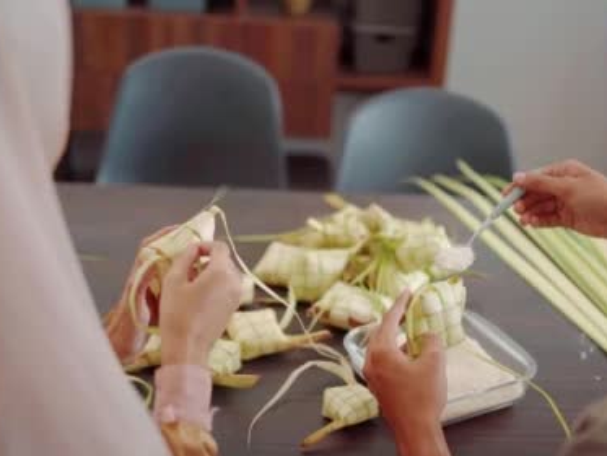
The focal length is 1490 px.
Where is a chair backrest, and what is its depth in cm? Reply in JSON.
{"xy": [196, 122], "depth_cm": 373.9}
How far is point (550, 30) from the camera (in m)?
4.914
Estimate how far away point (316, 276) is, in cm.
266.0
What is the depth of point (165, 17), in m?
4.521
